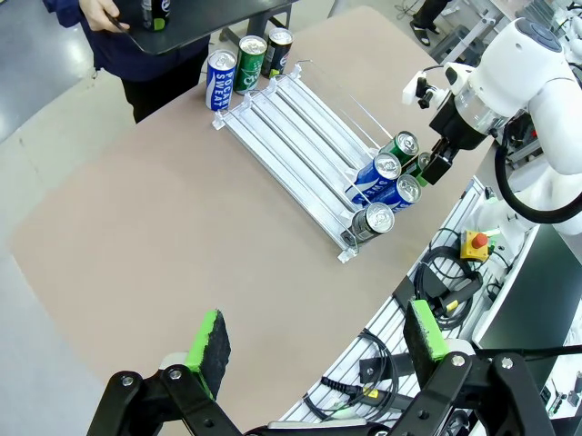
Prompt: The gripper's maximum opening is 3 inches. Is the Pepsi can at <380, 173> narrow enough to go between the fingers?
Response: yes

Prompt: The silver-topped can at <373, 222> needs to end up where the Pepsi can at <380, 173> is; how far left/right, up/down and forward/back should it go by the camera's axes?
Response: right by 0.6 inches, up by 3.2 inches, forward by 0.4 inches

